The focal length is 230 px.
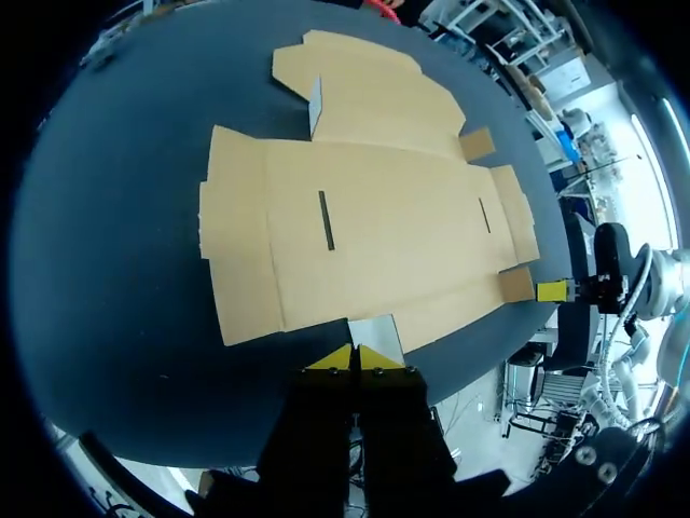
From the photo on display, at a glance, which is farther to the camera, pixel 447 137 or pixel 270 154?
pixel 447 137

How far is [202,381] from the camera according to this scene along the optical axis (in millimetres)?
109

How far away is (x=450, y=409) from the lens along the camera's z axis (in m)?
1.105

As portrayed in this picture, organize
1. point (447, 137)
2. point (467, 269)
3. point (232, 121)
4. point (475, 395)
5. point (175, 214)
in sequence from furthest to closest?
point (475, 395) > point (447, 137) > point (467, 269) > point (232, 121) > point (175, 214)

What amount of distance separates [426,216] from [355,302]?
10.3 centimetres

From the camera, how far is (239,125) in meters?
0.139

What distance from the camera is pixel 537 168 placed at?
0.391 meters

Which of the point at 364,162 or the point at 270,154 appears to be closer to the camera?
the point at 270,154

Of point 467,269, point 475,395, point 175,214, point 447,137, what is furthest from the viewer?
point 475,395

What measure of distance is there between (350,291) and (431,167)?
6.08 inches

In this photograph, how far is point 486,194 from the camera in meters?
0.245

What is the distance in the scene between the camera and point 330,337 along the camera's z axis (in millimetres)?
148

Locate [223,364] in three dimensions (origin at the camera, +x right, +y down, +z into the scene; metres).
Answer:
(-0.083, 0.062, 0.117)

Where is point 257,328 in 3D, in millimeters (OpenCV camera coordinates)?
(-61, 39, 130)

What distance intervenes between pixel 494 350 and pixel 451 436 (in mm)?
1423

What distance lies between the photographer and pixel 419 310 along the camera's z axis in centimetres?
17.8

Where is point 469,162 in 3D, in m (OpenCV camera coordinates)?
(0.147, -0.133, 0.242)

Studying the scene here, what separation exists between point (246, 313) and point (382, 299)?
9.6cm

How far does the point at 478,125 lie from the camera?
0.927 feet

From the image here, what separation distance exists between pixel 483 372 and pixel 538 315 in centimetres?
17.9

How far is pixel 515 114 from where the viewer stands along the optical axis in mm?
430

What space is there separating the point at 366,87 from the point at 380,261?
19.7 centimetres

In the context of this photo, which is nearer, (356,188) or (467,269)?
(356,188)
